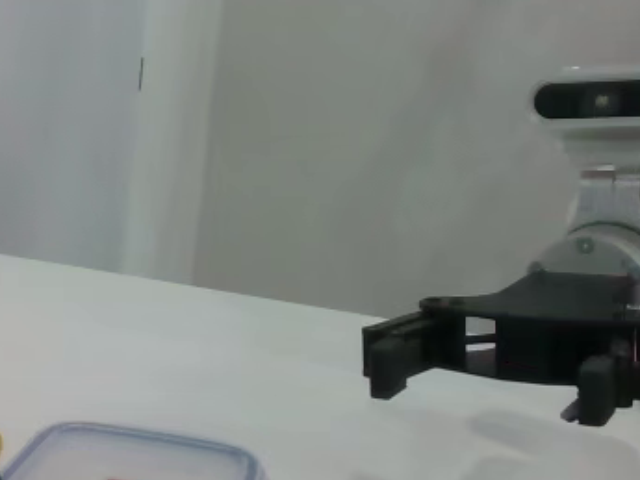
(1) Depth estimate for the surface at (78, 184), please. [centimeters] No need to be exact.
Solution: 120 cm
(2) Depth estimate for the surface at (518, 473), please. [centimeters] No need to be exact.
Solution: 63 cm
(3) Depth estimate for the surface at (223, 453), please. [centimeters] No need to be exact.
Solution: 50 cm
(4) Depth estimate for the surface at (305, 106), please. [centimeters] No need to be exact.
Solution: 163 cm
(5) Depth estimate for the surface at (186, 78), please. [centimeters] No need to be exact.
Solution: 150 cm
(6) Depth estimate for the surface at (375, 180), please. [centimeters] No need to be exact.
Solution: 164 cm
